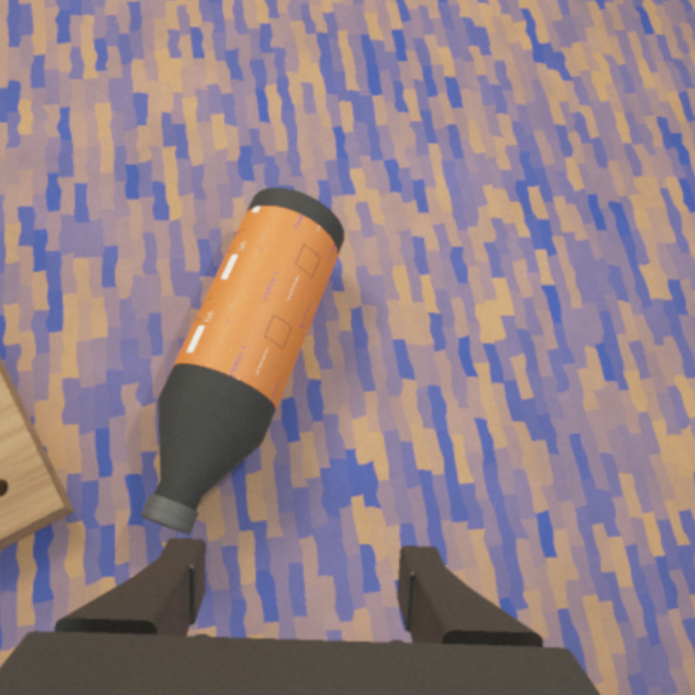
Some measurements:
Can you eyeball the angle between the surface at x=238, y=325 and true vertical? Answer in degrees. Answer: 85°.
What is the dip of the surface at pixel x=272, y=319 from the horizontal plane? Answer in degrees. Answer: 25°.
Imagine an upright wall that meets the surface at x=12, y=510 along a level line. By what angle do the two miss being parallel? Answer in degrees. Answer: 90°.
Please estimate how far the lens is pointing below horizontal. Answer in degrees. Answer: 66°.
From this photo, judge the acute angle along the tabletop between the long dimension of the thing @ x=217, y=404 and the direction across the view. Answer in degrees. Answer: 71°.
